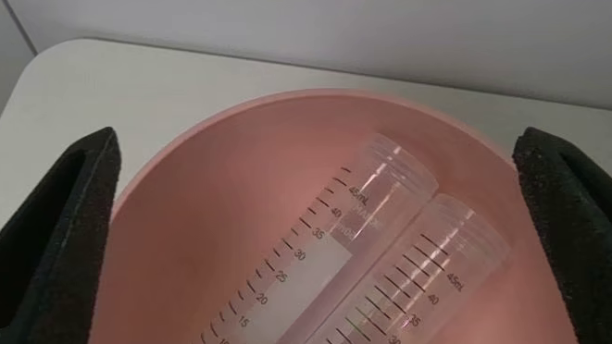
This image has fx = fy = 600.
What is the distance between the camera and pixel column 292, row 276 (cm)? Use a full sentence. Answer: Relative to the camera, pixel column 292, row 276 sits at a depth of 22.6 cm.
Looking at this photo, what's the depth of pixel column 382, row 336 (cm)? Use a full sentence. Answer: From the lens, pixel column 382, row 336 is about 19.6 cm away.
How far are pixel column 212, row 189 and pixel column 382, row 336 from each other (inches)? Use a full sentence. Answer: The vector from pixel column 212, row 189 to pixel column 382, row 336 has a length of 3.0 in.
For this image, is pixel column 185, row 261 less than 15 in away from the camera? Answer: yep
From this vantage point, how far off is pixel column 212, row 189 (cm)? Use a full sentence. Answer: Along the camera's viewing axis, pixel column 212, row 189 is 21.4 cm out.
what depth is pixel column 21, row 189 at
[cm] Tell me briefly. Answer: Pixel column 21, row 189 is at a depth of 26.9 cm.
